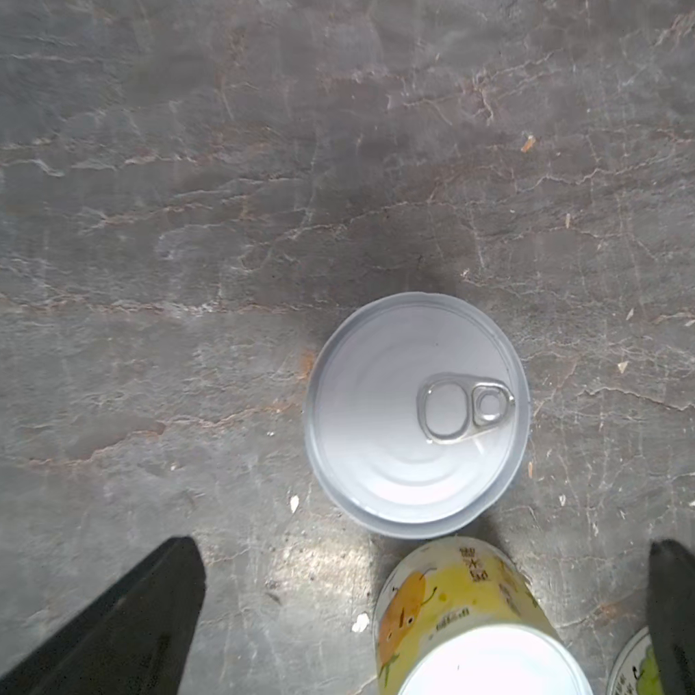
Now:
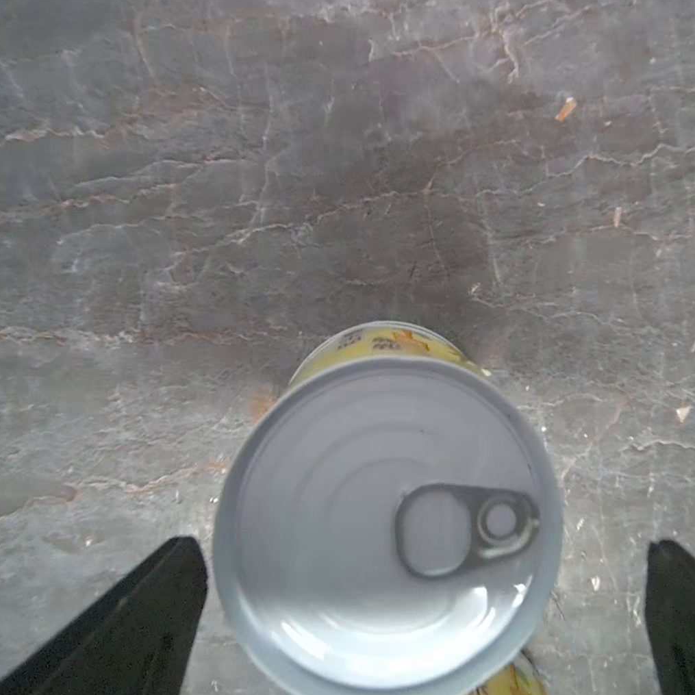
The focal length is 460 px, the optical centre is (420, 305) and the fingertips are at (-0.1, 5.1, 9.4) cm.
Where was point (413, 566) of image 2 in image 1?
[431, 430]
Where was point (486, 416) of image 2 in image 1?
[478, 335]
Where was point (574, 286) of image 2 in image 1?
[538, 271]
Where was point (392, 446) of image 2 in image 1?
[417, 354]
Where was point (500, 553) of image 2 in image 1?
[489, 423]
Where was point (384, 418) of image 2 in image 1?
[411, 333]
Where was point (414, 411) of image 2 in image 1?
[430, 330]
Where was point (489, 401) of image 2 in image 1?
[480, 324]
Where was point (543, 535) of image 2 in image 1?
[516, 413]
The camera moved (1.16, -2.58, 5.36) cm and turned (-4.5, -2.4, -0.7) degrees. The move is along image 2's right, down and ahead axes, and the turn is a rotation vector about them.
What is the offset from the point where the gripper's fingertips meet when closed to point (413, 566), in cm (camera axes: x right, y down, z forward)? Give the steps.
Match in image 1: (431, 430)
Lens distortion: small
With the camera's turn undone = (431, 430) rotated by (4.5, 2.4, 0.7) degrees = (449, 392)
Disparity in y = 392 − 566 = -174 px
Pixels from centre = 392 − 305 = 87 px
Depth = (focal length × move down − pixels from centre × move ahead) / disparity = (460 × (-2.58) − 87 × 5.36) / (-174) = (-1186.8 − 466.32) / (-174) = -1653.12 / (-174) = 9.5 cm
Right of the camera ≈ -0.1 cm
Down from the camera ≈ 5.1 cm
Offset = (right, down, depth) − fingertips = (-0.1, 5.1, 9.5) − (-0.1, 5.1, 9.4) = (0.0, 0.0, 0.1) cm
Between the fingers? yes
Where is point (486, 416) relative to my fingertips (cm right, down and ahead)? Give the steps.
Match in image 1: (478, 335)
Lens distortion: small
With the camera's turn undone = (478, 335) rotated by (4.5, 2.4, 0.7) degrees = (497, 300)
Disparity in y = 300 − 416 = -116 px
Pixels from centre = 300 − 305 = -5 px
Depth = (focal length × move down − pixels from centre × move ahead) / disparity = (460 × (-2.58) − (-5) × 5.36) / (-116) = (-1186.8 − (-26.8)) / (-116) = -1160 / (-116) = 10.0 cm
Right of the camera = (x − centre x) × depth / focal length = (486 − 420) × 10.0 / 460 = 1.4 cm
Down from the camera = (y − centre y) × depth / focal length = (416 − 305) × 10.0 / 460 = 2.4 cm
Offset = (right, down, depth) − fingertips = (1.4, 2.4, 10.0) − (-0.1, 5.1, 9.4) = (1.5, -2.7, 0.6) cm
Between the fingers? no
